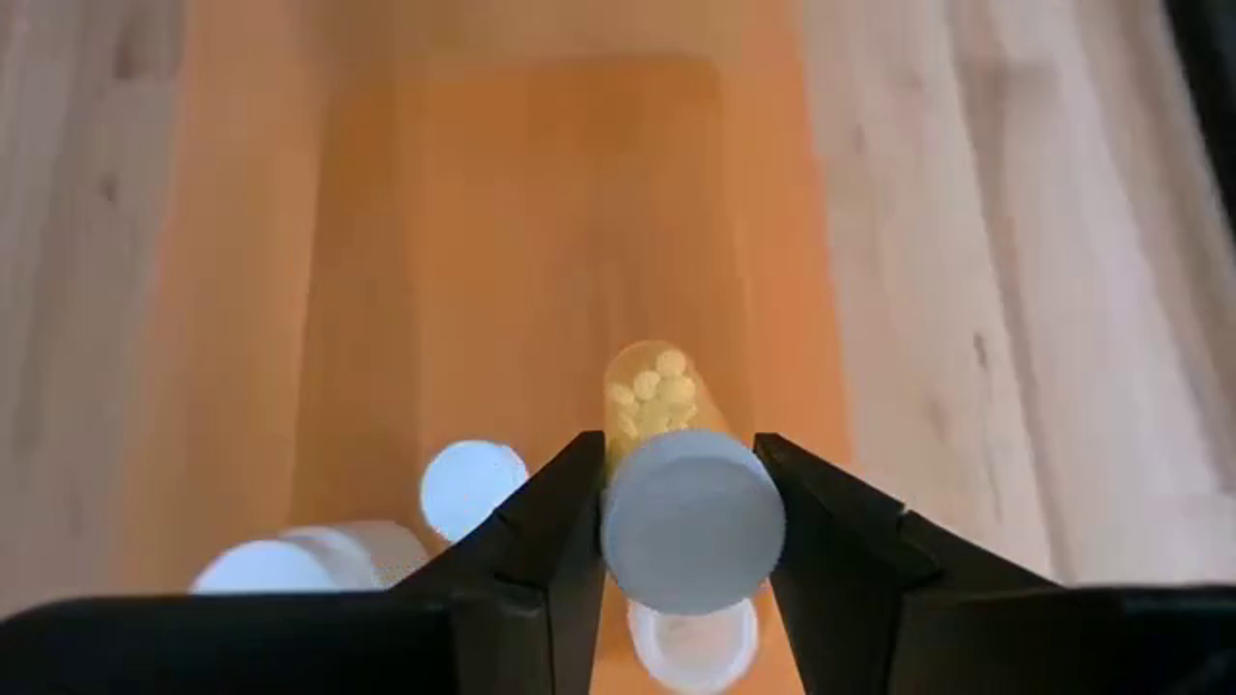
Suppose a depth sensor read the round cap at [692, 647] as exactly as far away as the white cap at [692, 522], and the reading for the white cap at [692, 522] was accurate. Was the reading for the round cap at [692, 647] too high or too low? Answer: Too low
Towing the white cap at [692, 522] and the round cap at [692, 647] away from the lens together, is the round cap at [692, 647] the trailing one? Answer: No
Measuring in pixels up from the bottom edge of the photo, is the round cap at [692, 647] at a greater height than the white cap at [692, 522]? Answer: No
